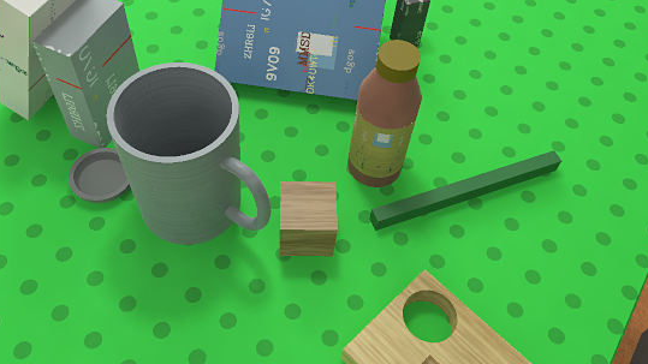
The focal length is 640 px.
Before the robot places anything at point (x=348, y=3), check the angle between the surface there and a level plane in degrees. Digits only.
46
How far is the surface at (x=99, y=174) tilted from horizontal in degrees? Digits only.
0
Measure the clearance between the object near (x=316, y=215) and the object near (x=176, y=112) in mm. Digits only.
9
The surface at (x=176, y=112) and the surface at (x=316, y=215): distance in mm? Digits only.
135
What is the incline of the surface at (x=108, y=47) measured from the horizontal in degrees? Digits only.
90
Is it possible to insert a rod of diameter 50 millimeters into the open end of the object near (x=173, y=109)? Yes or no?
Yes
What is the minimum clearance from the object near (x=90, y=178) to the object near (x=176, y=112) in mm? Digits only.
9
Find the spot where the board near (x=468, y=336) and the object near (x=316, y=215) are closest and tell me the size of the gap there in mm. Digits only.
60
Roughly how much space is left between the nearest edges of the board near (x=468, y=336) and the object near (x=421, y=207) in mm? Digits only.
51
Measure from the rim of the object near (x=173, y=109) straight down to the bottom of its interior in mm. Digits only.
113
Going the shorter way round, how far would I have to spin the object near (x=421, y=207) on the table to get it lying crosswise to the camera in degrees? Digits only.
22
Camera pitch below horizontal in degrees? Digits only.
56
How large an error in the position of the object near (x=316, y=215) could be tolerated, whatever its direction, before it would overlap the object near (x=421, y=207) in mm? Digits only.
31
